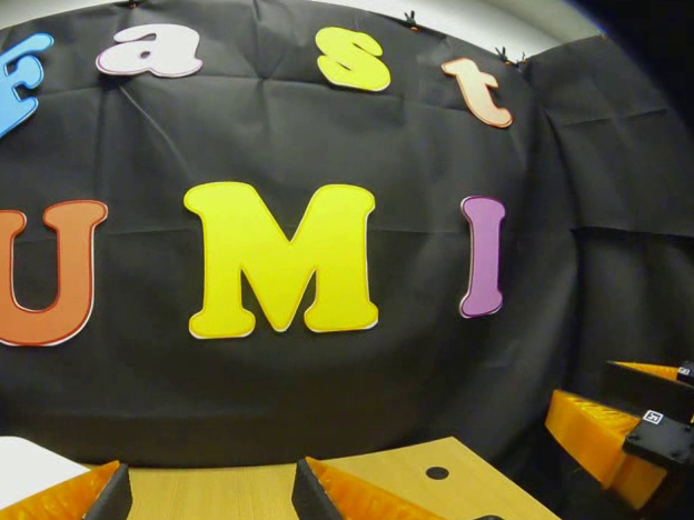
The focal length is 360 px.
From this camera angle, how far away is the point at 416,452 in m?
0.700

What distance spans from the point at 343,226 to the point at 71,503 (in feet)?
2.093

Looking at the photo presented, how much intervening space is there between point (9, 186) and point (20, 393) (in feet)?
1.489

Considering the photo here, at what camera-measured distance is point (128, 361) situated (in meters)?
0.475

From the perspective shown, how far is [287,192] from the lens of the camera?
2.103 ft

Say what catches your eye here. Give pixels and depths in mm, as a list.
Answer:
- tabletop (437, 472): 618 mm

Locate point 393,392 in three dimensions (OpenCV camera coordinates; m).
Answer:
(0.109, 0.295, 0.680)

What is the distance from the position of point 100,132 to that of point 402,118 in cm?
66.4

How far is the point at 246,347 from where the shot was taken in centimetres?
56.1

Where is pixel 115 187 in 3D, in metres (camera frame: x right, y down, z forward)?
(-0.386, -0.165, 0.517)

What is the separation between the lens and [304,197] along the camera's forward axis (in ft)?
2.140

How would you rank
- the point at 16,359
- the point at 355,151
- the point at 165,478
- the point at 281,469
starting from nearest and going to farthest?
1. the point at 16,359
2. the point at 165,478
3. the point at 281,469
4. the point at 355,151

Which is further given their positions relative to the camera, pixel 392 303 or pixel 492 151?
pixel 492 151

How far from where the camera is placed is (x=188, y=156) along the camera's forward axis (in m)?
0.578

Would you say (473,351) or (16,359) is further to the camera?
(473,351)

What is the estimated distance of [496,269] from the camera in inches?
31.56

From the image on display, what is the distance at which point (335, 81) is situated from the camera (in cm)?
74.1

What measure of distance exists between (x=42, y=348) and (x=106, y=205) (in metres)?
0.310
